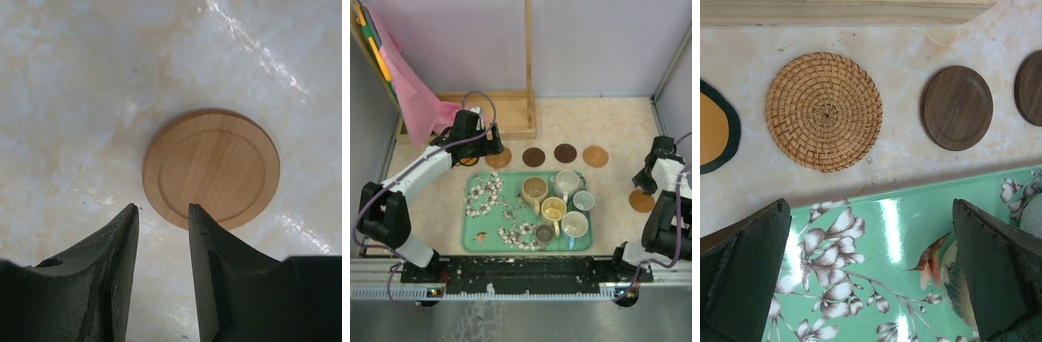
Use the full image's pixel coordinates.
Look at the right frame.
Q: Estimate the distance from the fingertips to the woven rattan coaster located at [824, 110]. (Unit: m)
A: 0.136 metres
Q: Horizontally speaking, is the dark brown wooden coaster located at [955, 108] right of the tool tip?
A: Yes
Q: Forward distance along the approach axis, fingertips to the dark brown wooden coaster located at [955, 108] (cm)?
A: 16.3 centimetres
